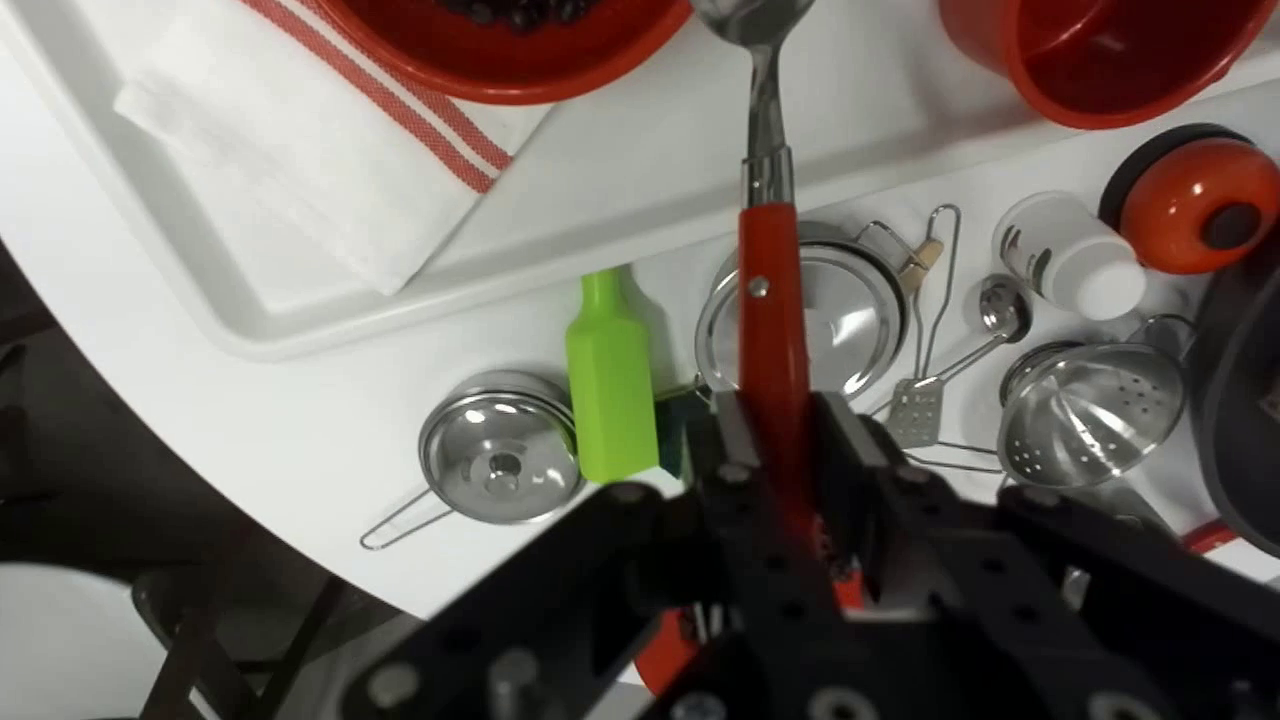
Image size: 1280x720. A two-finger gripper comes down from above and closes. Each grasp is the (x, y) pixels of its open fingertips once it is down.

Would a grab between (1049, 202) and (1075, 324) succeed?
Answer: Yes

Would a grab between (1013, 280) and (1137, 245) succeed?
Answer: Yes

